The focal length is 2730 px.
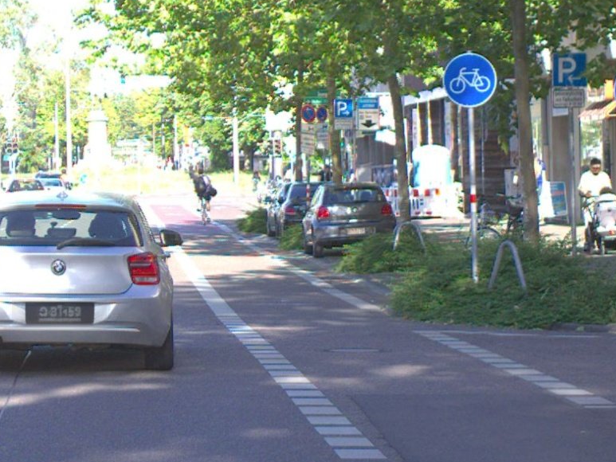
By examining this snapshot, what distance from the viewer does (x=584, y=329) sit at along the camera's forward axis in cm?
2895

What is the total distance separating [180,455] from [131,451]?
30 cm

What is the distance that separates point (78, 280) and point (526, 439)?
4921 millimetres

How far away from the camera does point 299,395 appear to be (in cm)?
1956

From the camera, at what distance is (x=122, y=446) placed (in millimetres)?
15551

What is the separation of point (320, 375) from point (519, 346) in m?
4.79

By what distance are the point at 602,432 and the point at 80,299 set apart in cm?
484

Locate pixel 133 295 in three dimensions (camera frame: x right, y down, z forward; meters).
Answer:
(-1.29, 0.47, 20.24)

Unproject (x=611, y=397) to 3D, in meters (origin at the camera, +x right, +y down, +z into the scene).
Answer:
(2.15, 1.17, 19.51)

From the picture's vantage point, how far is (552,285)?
30493 mm

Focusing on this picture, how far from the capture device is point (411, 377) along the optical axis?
21.6m

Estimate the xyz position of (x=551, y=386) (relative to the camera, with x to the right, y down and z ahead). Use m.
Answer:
(1.81, 1.15, 20.47)

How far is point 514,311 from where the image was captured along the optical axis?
29938 millimetres

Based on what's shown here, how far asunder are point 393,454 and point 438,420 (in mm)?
2382

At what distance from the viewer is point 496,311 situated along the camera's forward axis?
30.2 m

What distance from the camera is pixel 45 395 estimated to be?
19469 millimetres

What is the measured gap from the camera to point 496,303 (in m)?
30.5

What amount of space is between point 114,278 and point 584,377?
3856 millimetres
